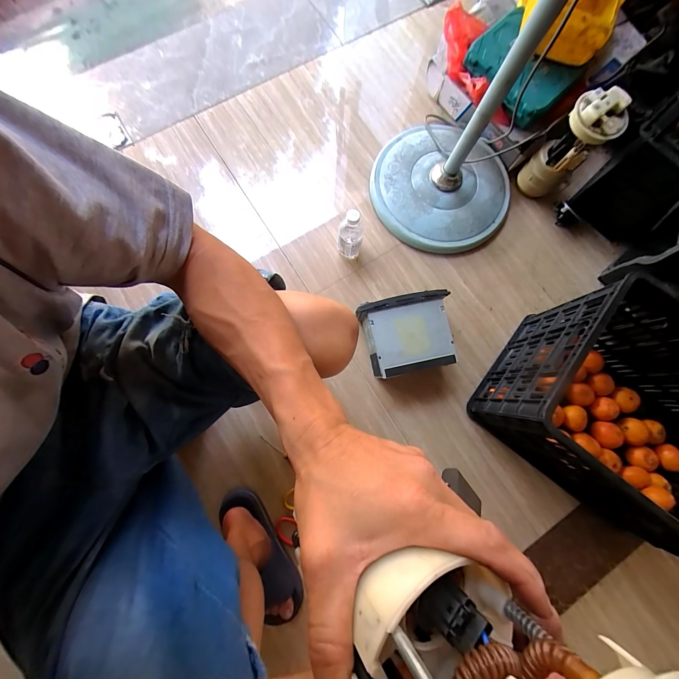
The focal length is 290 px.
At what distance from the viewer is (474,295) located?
0.765 metres

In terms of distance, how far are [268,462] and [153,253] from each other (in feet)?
1.900

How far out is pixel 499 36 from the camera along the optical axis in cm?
63.5

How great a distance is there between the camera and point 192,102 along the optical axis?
2.676 ft

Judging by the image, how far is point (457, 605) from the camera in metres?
0.140

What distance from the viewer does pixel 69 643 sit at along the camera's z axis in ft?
0.832

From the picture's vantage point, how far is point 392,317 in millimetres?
649

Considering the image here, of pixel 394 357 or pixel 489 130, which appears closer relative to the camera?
pixel 394 357

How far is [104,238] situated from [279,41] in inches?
39.26

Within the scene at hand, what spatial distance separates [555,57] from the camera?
0.621 m

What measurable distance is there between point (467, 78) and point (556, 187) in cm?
37.8

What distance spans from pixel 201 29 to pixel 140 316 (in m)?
1.018

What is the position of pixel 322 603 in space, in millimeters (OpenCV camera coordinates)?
(-8, 131, 142)

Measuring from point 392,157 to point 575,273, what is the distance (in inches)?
23.16

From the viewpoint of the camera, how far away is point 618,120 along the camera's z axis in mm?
582

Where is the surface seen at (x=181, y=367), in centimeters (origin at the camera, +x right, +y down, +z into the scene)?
(-18.3, 3.2, 33.0)

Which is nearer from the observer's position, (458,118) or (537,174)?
(537,174)

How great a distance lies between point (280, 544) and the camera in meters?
0.650

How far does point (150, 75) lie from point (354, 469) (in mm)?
1206

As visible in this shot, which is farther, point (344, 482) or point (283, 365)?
point (283, 365)

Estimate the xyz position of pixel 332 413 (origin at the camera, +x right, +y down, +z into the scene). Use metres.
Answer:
(-0.005, 0.057, 0.221)

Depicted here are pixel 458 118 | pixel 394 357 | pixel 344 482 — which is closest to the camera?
pixel 344 482

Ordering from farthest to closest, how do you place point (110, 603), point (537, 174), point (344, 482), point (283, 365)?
point (537, 174), point (110, 603), point (283, 365), point (344, 482)
